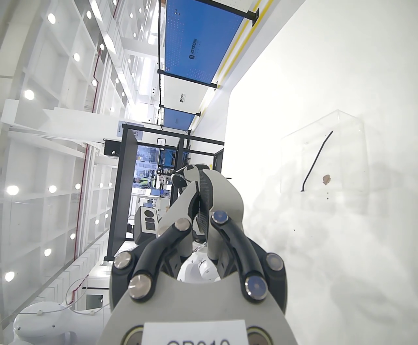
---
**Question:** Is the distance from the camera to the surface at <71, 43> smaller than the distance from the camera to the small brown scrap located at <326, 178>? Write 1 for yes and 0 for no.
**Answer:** 0

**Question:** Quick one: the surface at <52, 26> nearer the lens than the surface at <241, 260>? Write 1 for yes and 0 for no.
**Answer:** 0

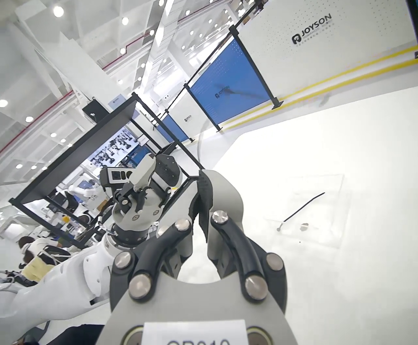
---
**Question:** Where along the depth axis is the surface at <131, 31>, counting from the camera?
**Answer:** The camera is 363.6 cm from the surface at <131, 31>.

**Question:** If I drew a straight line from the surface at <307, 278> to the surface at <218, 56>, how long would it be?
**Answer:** Best guess: 270.6 cm.

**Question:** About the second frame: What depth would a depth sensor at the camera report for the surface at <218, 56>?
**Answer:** Close to 214.0 cm.

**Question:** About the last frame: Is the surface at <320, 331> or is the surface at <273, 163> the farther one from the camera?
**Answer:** Farther: the surface at <273, 163>

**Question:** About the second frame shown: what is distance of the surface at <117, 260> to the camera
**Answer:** Estimated at 6.8 cm.

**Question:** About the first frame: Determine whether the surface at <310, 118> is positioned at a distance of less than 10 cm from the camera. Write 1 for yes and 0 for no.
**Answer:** 0

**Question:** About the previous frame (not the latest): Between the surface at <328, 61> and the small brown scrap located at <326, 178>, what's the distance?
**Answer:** About 18.2 cm apart.

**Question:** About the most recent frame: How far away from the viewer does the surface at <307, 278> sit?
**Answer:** 19.5 cm.

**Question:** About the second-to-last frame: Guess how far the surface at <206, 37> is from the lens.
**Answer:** It's about 188.4 cm away.

